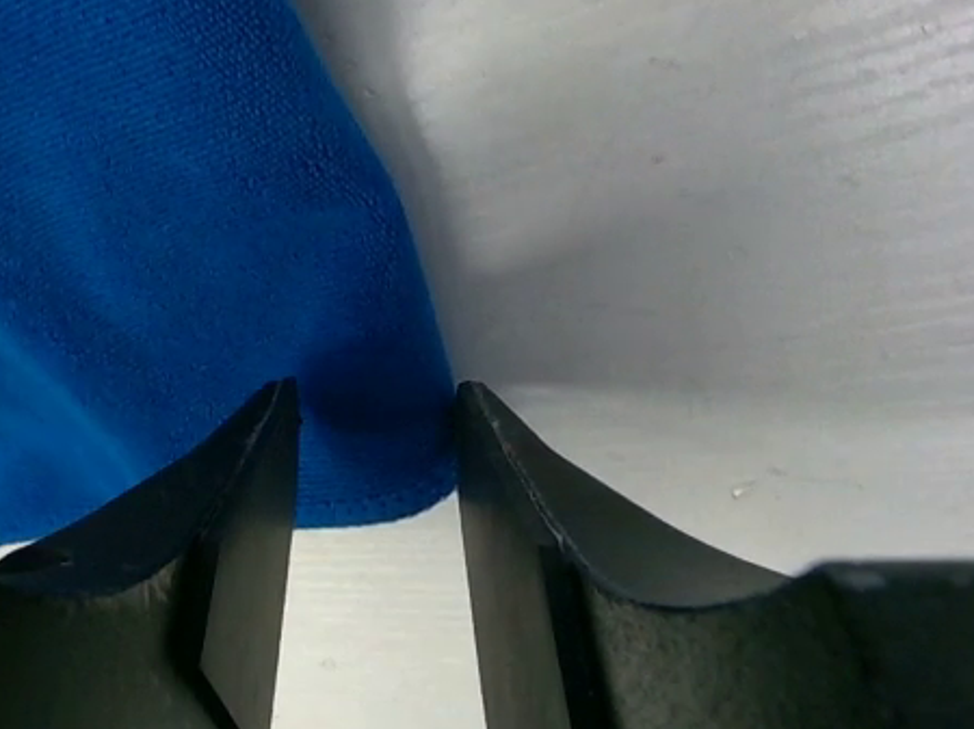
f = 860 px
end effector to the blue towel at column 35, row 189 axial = 29 mm
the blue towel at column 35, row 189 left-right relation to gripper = left
